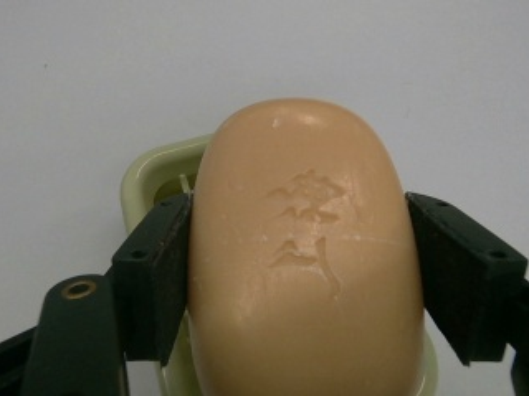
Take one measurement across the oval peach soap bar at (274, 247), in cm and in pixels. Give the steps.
Actual span ≈ 5.1 cm
Edge pixels: (190, 247), (414, 247)
Span in the image = 414 - 190 = 224 px
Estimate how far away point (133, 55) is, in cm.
21.7
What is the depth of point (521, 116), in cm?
20.7
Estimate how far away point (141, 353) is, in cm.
7.0
